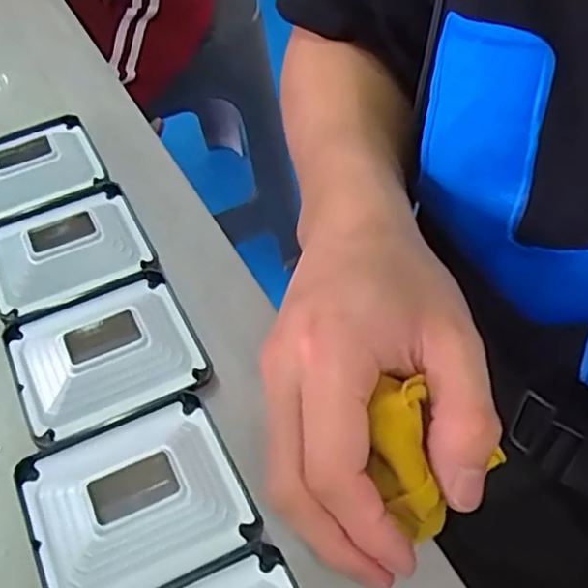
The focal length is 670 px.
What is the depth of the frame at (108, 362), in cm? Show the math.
Endpoints: (19, 391), (188, 326)
Physical span: about 8.0 cm
Span in pixels = sqrt((188 - 19)^2 + (391 - 326)^2) = 181 px
Depth = focal length * physical span / span in pixels = 670 * 8.0 / 181 = 29.6 cm
